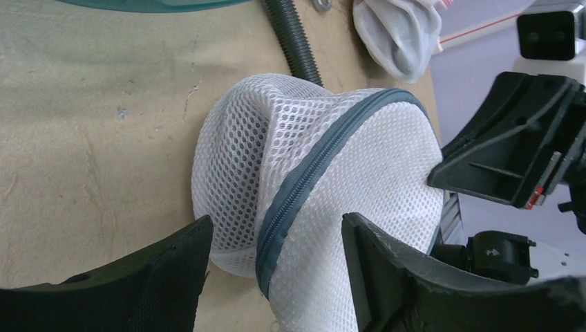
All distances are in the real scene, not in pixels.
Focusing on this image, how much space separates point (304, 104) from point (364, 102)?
2.9 cm

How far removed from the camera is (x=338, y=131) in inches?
5.23

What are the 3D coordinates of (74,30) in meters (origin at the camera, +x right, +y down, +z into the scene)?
(-0.123, -0.077, 0.162)

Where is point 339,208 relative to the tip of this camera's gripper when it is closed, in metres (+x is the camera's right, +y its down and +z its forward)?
(0.030, -0.005, 0.005)

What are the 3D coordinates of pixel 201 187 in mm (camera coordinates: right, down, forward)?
(-56, 11, 172)

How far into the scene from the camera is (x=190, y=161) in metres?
0.208

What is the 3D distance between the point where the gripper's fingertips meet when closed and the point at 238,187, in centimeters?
3.0

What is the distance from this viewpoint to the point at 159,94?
7.69 inches

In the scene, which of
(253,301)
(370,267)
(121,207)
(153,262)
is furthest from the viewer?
(253,301)

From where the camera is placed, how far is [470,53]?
672 millimetres

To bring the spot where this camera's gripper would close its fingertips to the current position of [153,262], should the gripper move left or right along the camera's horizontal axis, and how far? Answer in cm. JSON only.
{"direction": "left", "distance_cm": 3.5}

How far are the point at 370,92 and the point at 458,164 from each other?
0.357 ft

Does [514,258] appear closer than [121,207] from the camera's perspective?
No

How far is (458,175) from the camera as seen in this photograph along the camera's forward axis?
0.217 m

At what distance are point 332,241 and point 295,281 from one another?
0.089 ft

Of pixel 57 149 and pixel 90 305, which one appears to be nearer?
pixel 90 305

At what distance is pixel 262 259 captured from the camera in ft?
0.429

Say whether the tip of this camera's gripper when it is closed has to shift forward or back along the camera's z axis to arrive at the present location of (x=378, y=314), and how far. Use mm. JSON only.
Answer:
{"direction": "back", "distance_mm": 43}

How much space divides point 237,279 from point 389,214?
0.125m

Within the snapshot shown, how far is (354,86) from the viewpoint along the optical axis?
1.322 feet

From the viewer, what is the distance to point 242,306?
0.754ft

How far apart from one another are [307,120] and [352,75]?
0.293 m

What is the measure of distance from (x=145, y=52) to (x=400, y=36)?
0.298 m

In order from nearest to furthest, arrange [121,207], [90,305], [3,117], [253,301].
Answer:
[90,305] < [3,117] < [121,207] < [253,301]

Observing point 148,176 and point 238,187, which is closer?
point 238,187

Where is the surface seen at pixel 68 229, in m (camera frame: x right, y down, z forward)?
(-0.119, 0.031, 0.152)

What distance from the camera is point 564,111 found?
0.213 meters
